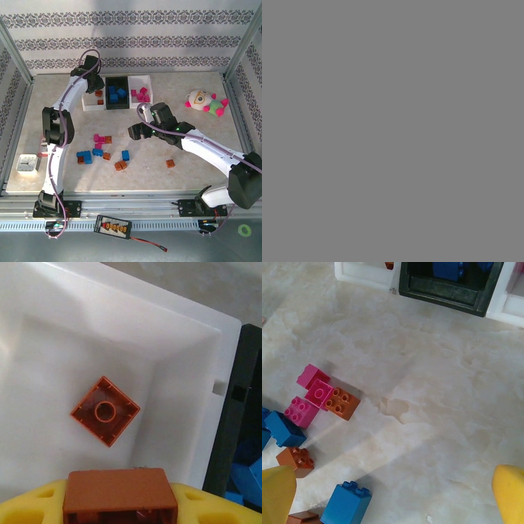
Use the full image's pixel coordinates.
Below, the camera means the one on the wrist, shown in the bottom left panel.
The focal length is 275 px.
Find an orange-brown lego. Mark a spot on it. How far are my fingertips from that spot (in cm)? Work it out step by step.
Where the fingertips would meet: at (120, 497), depth ≈ 9.4 cm
Orange-brown lego: at (119, 495), depth ≈ 7.3 cm
Forward = object depth − fingertip depth = 7.3 − 9.4 = -2.1 cm
Right of the fingertips ≈ 0.0 cm
Down from the fingertips ≈ -0.8 cm
Total distance = √(forward² + right² + down²) = √((-2.1)² + 0.0² + (-0.8)²) = 2.2 cm
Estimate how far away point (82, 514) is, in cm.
7.3
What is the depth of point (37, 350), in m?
0.181
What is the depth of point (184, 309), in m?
0.125
